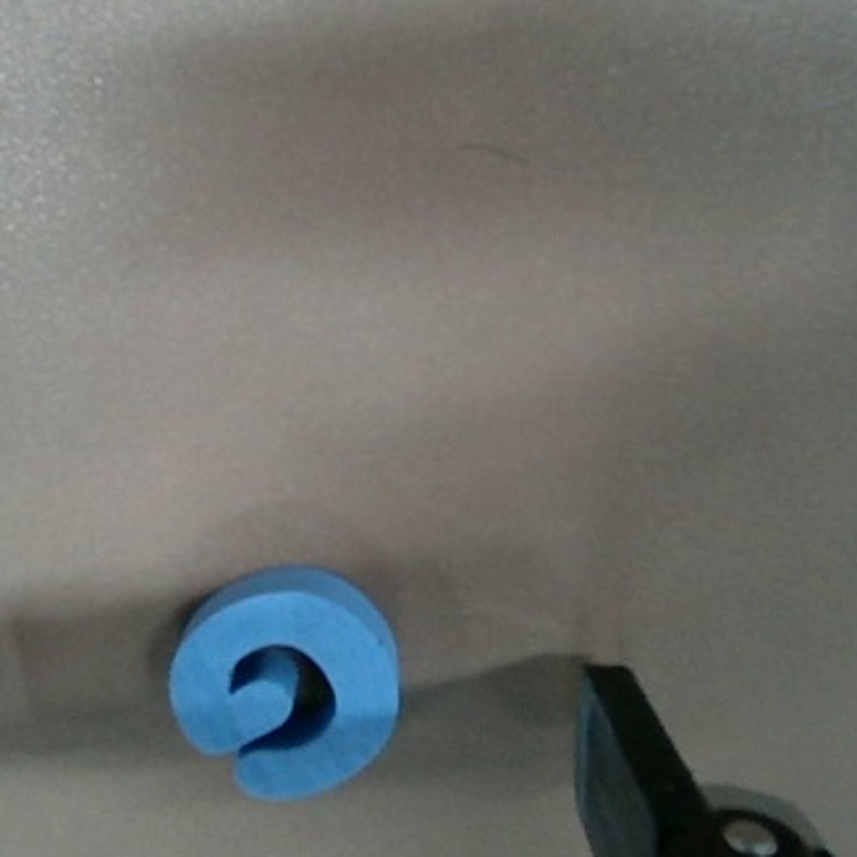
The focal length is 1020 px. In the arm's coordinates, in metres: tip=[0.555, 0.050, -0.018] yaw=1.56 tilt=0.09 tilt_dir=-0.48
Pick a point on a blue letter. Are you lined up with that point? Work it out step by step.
Blue letter: pixel (279, 680)
Spot straight below the gripper: (279, 712)
Gap right in the image ≈ 0.002 m
Gap up in the image ≈ 0.015 m
Image right, in the arm's axes = (cos(yaw), sin(yaw)) = (cos(1.56), sin(1.56)) = (0.011, 1.000)
Image up, in the arm's axes = (-sin(yaw), cos(yaw)) = (-1.000, 0.011)
Move = gap right × image right + gap up × image up = 0.002 × (0.011, 1.000) + 0.015 × (-1.000, 0.011) = (-0.015, 0.002) m
Goal = tip + move = (0.555, 0.050) + (-0.015, 0.002) = (0.540, 0.052) m
Distance to move = √((-0.015)² + 0.002²) = 0.015 m
Lined up (within 0.02 m)? 0.015 < 0.02, so yes
